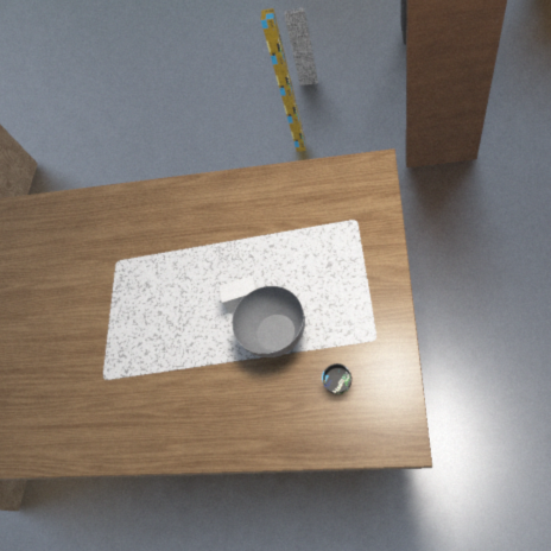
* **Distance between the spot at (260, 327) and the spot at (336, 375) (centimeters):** 22
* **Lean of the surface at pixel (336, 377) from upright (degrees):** 90
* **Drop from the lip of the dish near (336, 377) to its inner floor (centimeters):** 2
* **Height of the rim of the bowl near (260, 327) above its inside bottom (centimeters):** 8
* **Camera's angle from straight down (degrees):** 32
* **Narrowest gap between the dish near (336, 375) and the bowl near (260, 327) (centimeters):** 8
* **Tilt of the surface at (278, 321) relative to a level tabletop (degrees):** 1
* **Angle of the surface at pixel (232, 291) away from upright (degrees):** 89
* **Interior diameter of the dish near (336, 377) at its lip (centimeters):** 6
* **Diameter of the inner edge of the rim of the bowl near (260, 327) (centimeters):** 16
